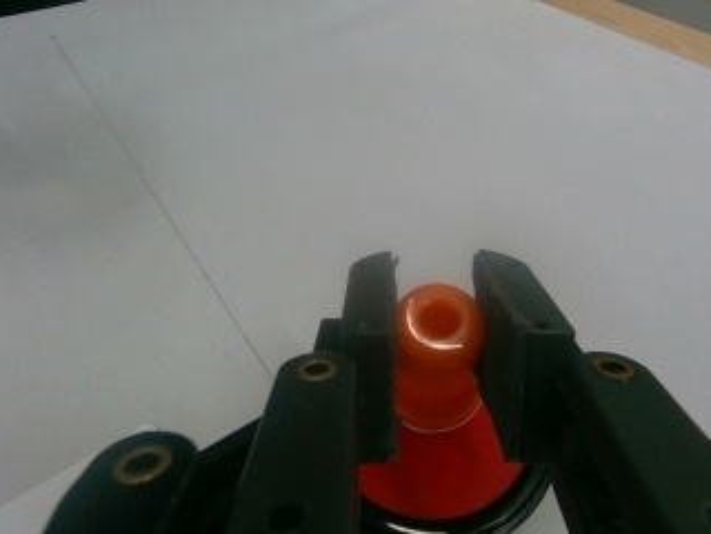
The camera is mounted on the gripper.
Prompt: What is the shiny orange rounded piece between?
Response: The two dark gripper jaws.

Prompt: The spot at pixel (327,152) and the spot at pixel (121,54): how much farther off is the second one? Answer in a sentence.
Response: The depth gap between the spot at pixel (327,152) and the farther spot at pixel (121,54) is 0.077 meters.

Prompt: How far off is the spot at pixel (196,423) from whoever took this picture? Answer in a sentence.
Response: The camera is separated from the spot at pixel (196,423) by 0.143 meters.

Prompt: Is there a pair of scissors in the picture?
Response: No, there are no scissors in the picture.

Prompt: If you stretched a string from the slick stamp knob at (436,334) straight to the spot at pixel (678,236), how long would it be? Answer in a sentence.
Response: The 3D distance between the slick stamp knob at (436,334) and the spot at pixel (678,236) comes to 0.145 meters.

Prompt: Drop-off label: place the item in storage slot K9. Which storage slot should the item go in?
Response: The item should go in storage slot K9.

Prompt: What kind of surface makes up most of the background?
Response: It is a plain, flat white surface with a thin dark line on it.

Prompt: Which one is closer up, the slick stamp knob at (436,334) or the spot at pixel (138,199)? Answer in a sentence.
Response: Comparing the slick stamp knob at (436,334) and the spot at pixel (138,199), the smaller distance from the camera belongs to the slick stamp knob at (436,334).

